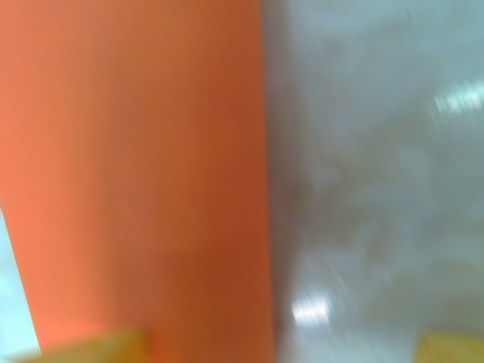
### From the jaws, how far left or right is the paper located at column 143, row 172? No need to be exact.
4 cm left

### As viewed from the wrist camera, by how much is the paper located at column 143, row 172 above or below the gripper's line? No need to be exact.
4 cm up

